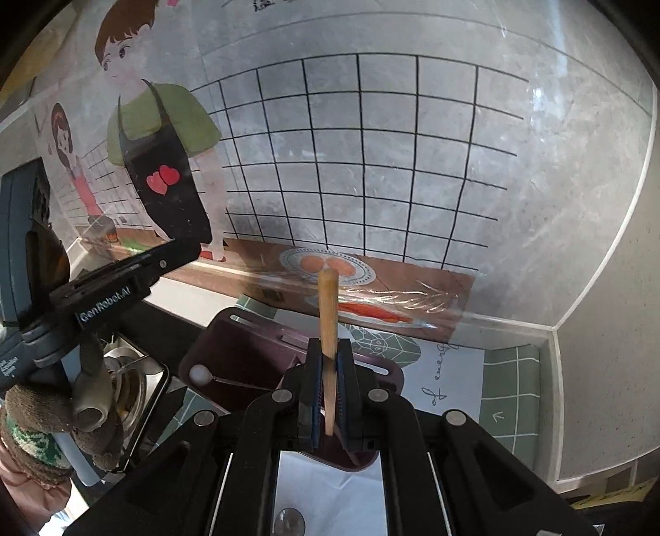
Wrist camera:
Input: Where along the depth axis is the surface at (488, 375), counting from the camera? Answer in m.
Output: approximately 0.257 m
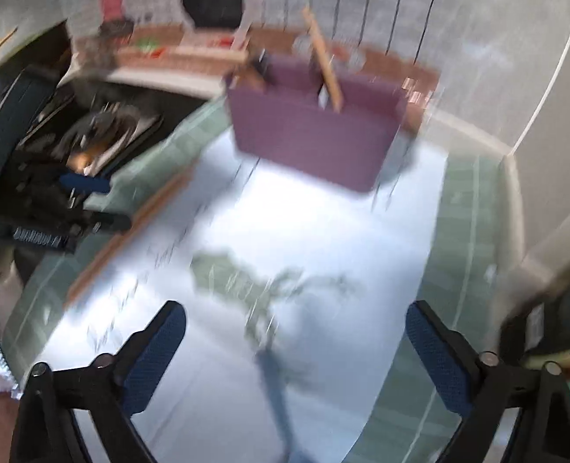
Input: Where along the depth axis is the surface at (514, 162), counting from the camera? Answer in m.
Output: approximately 0.262 m
